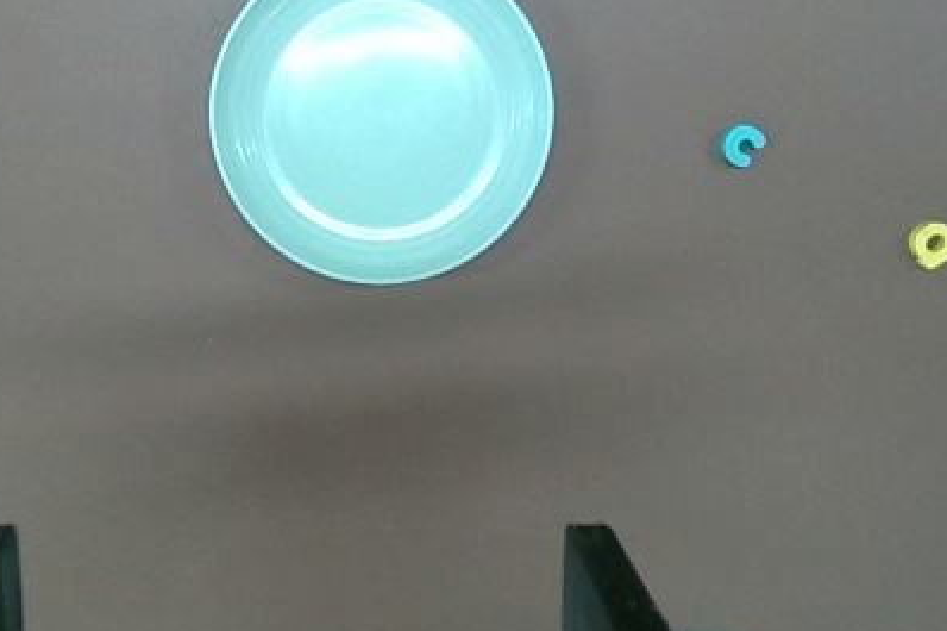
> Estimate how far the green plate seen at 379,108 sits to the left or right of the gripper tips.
Right 26 millimeters.
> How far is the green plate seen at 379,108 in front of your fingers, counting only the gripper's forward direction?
395 millimeters.
